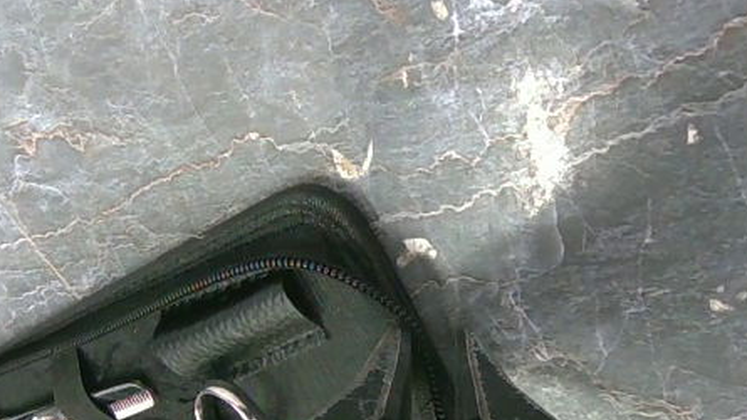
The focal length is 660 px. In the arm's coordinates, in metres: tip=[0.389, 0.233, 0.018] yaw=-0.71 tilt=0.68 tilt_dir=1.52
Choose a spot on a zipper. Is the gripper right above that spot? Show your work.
Zipper: at (267, 264)
Spot straight below the gripper: (448, 334)
Gap right in the image ~ -0.042 m
Gap up in the image ~ 0.015 m
Image right, in the arm's axes = (cos(yaw), sin(yaw)) = (cos(-0.71), sin(-0.71)) = (0.758, -0.652)
Image up, in the arm's axes = (-sin(yaw), cos(yaw)) = (0.652, 0.758)
Move = gap right * image right + gap up * image up = -0.042 * (0.758, -0.652) + 0.015 * (0.652, 0.758) = (-0.022, 0.039) m
Goal = tip + move = (0.389, 0.233) + (-0.022, 0.039) = (0.367, 0.272) m
Length of the move = sqrt((-0.022)**2 + 0.039**2) = 0.045 m
Lined up (within 0.02 m)? 0.045 >= 0.02, so no
